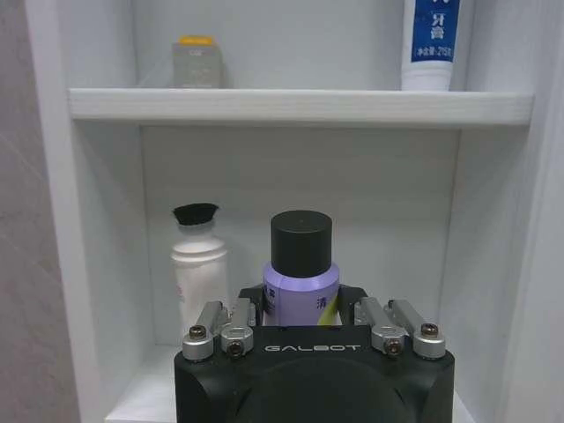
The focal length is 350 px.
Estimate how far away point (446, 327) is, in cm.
29.1
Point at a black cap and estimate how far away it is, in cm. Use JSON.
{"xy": [196, 214], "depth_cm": 23.7}
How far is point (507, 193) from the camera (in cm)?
20.8
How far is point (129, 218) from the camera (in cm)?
27.3
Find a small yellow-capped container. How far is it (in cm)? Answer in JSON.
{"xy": [195, 62], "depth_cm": 24.8}
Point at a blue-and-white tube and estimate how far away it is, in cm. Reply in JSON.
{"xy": [431, 40], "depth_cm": 22.5}
